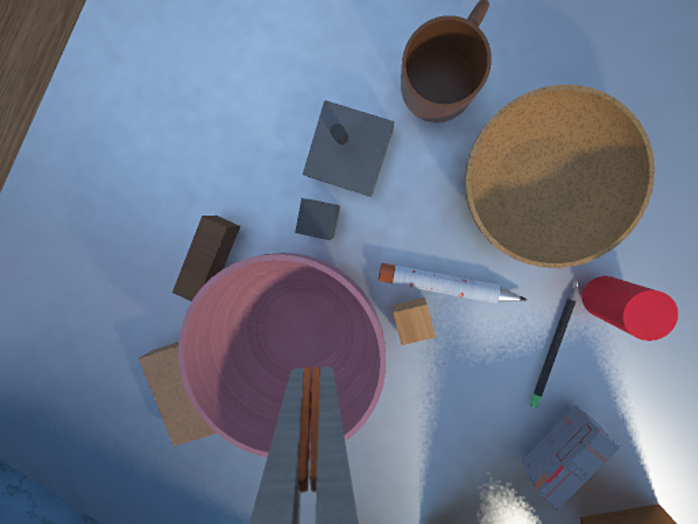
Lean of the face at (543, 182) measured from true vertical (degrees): 90
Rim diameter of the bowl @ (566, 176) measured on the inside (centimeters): 14
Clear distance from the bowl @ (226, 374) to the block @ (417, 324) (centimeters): 2
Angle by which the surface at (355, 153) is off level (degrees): 0
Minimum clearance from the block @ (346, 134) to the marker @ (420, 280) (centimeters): 6
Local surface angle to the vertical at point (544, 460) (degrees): 0
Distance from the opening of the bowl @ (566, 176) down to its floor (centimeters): 5
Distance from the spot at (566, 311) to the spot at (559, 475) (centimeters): 15
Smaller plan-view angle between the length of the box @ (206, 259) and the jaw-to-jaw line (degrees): 64
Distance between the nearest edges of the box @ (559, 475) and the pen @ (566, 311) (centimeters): 3
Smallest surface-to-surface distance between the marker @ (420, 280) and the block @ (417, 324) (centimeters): 1
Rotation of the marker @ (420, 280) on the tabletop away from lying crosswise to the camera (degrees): 10
